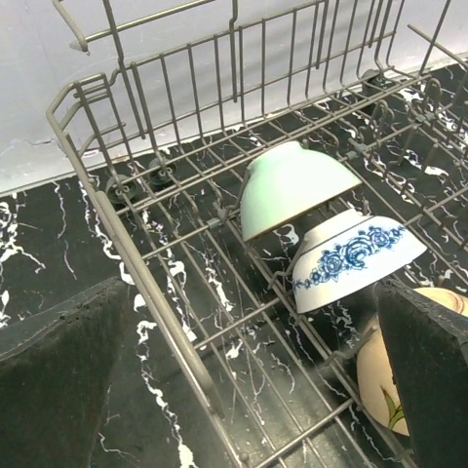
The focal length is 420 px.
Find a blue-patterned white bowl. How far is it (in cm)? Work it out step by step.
Position in the image: (359, 246)
Edge pixels: (292, 280), (402, 225)
Size in pixels = √((402 − 292)² + (280 − 225)²) = 123 px
Physical size ≈ 9.5 cm
Depth = focal length × physical size / size in pixels = 420 × 9.5 / 123 = 32.4 cm
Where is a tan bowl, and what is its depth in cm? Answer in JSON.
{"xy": [376, 389], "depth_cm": 28.8}
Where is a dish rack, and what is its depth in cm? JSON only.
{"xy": [164, 124], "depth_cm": 46.6}
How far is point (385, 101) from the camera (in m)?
0.600
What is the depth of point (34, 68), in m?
0.418
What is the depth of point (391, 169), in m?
0.539
